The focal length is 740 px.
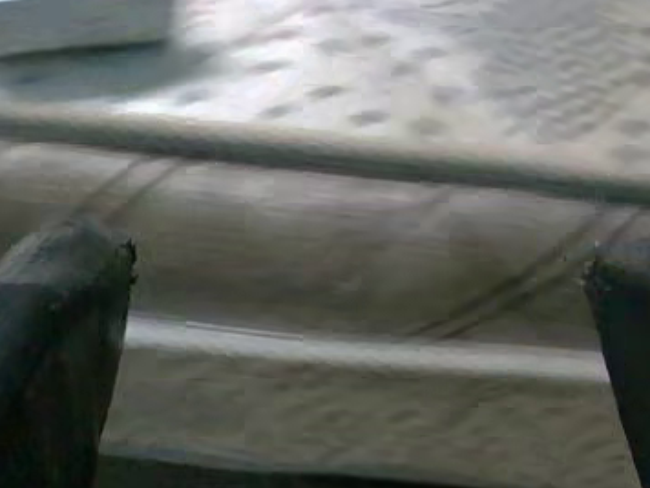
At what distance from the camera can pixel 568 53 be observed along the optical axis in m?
0.267

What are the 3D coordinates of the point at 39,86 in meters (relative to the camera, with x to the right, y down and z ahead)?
(-0.095, -0.052, 0.242)

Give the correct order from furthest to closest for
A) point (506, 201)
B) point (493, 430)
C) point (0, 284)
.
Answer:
point (493, 430) > point (506, 201) > point (0, 284)

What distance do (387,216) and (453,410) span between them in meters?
0.103

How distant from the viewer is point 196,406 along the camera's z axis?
12.36 inches

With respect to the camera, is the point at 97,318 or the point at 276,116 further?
the point at 276,116

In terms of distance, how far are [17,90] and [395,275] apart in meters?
0.140

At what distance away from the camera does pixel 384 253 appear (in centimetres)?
24.7

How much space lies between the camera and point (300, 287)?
256 millimetres

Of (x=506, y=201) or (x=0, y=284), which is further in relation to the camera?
(x=506, y=201)

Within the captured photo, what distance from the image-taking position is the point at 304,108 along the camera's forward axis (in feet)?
0.801

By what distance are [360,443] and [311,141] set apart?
159mm

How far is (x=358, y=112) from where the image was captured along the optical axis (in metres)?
0.244

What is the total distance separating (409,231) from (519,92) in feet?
0.206

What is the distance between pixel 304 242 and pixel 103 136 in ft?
0.242

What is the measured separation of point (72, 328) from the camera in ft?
0.245

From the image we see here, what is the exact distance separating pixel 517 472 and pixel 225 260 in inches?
7.48

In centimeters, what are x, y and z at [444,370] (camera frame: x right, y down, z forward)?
(4.4, 4.7, 27.6)

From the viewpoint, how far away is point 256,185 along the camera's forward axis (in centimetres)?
23.8

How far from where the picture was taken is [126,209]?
0.243 meters

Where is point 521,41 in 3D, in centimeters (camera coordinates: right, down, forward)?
(7.1, -7.4, 27.0)

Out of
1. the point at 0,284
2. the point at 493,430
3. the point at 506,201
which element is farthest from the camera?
the point at 493,430
